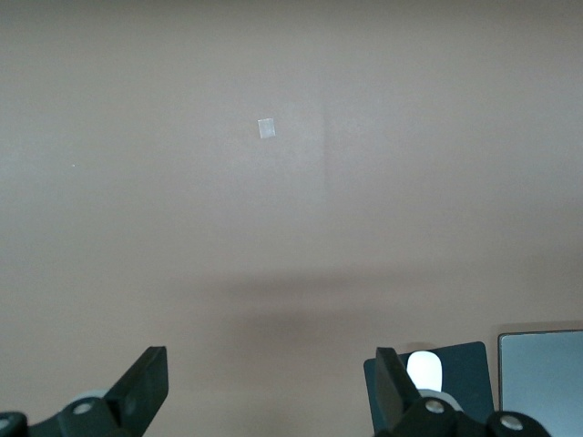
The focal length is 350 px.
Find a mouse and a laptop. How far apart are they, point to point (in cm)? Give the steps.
Mouse: at (424, 368), depth: about 58.2 cm
Laptop: at (542, 373), depth: about 58.0 cm
Difference across the image: about 19.7 cm
Depth difference = 58.2 - 58.0 = 0.2 cm
Straight-line distance = sqrt(difference across the image^2 + depth difference^2) = sqrt(19.7^2 + 0.2^2) = 19.7 cm
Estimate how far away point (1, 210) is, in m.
0.593
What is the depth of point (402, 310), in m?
0.590
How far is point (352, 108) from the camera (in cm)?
56.0
